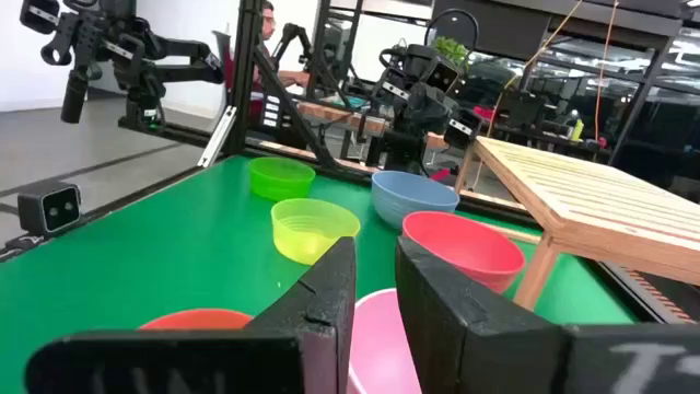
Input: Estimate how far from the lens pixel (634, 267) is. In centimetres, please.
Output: Approximately 26.4 centimetres.
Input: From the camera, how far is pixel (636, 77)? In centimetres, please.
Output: Approximately 387.6 centimetres.
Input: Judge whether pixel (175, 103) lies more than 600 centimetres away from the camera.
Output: No.
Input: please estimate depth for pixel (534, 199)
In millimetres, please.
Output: Approximately 305 millimetres.
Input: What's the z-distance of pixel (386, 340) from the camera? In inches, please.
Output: Approximately 11.9 inches.
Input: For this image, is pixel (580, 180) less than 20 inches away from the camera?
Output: Yes.
